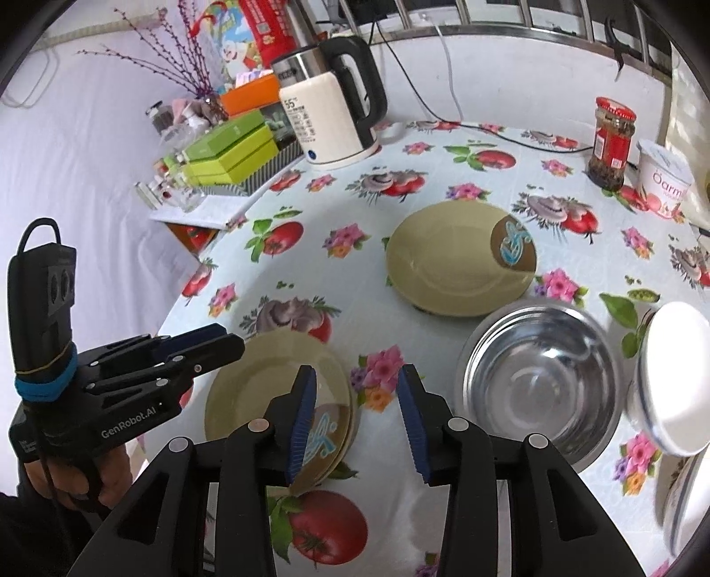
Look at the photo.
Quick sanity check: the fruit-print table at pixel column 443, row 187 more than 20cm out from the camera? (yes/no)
yes
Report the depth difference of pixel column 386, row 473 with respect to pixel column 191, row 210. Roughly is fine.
-44cm
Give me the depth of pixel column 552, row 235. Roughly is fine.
24cm
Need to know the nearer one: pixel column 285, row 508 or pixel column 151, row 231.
pixel column 285, row 508
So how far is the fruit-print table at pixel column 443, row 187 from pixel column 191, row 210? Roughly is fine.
64cm
